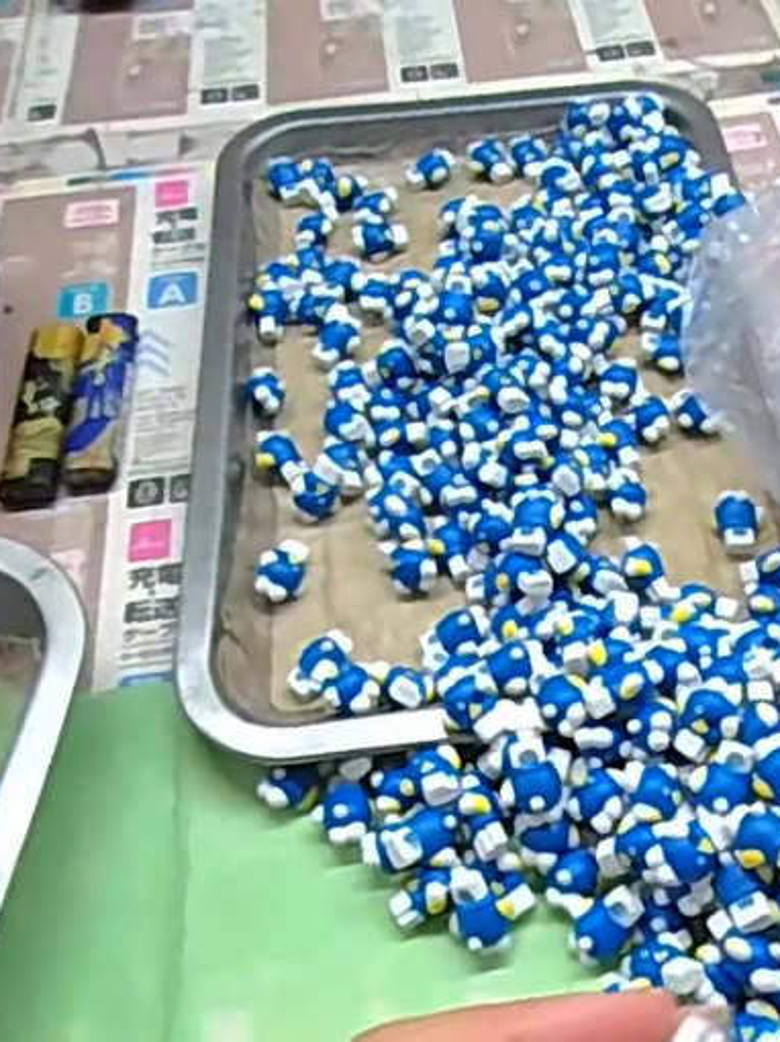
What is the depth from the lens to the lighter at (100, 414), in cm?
43.3
